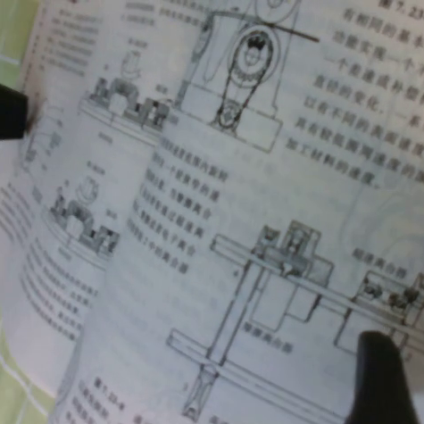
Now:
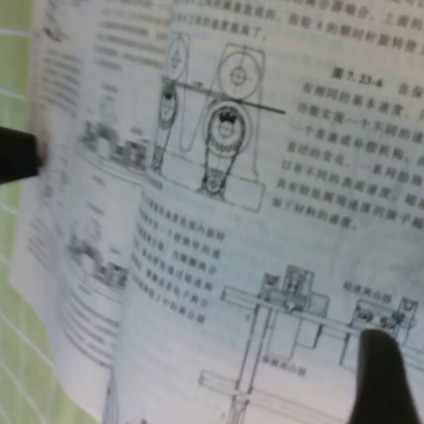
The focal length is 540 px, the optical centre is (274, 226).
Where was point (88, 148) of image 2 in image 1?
[99, 105]
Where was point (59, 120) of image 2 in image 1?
[60, 81]
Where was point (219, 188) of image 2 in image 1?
moved
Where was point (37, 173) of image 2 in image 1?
[21, 136]
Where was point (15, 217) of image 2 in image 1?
out of view
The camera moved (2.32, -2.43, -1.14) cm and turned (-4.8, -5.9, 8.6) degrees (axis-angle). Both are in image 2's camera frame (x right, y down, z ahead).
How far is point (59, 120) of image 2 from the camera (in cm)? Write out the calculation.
Same point in image 1: (60, 81)
Lens distortion: small
Without the rotation = (60, 81) rotated by (4.8, 5.9, -8.6) degrees = (96, 67)
Disparity in y = 67 − 120 = -53 px
Pixels from centre = 67 − 226 = -159 px
Depth = (focal length × move down − pixels from centre × move ahead) ÷ disparity = (540 × (-2.43) − (-159) × (-1.14)) ÷ (-53) = (-1312.2 − 181.26) ÷ (-53) = -1493.46 ÷ (-53) = 28.2 cm
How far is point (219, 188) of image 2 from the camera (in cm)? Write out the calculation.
Same point in image 1: it moved, so can't triangulate
Depth ≈ 17.5 cm
